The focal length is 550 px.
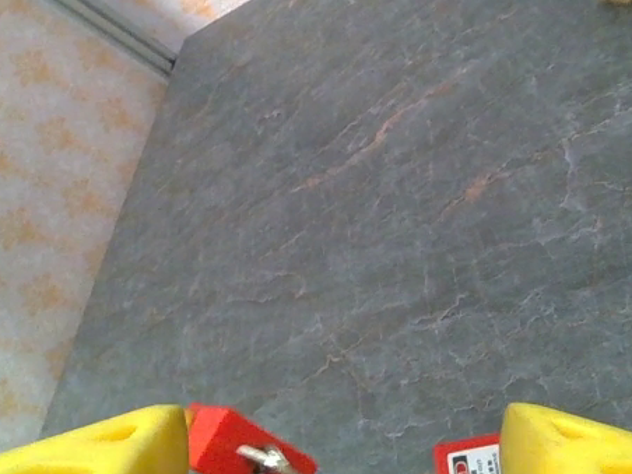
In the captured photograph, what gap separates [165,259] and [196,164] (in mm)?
119

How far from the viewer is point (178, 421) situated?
9.0 centimetres

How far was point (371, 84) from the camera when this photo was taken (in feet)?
1.539

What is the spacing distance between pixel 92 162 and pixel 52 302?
0.674 feet

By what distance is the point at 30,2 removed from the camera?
2.493ft

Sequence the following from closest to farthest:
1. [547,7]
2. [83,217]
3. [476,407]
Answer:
[476,407]
[547,7]
[83,217]

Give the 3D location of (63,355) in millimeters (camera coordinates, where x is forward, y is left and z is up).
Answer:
(754, 340, -160)

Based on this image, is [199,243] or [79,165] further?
[79,165]

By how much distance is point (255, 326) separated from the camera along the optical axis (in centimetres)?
45.4

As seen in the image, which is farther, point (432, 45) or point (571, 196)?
point (432, 45)

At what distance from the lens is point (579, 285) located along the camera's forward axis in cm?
28.0

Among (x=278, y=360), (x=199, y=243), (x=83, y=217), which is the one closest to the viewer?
(x=278, y=360)

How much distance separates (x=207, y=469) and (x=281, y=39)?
538 mm

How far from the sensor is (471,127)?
371mm

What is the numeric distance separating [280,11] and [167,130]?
0.223 meters

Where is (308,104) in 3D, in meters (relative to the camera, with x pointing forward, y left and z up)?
(0.525, 0.007, 0.128)

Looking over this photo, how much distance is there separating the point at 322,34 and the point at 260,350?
1.071 feet

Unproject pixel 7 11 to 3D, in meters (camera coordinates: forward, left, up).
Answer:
(0.739, 0.412, 0.302)

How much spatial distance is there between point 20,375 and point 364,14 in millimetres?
610

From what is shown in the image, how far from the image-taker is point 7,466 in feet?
0.238

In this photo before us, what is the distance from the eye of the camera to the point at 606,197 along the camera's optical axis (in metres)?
0.286

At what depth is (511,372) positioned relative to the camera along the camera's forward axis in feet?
0.946

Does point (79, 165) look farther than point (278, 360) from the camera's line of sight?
Yes
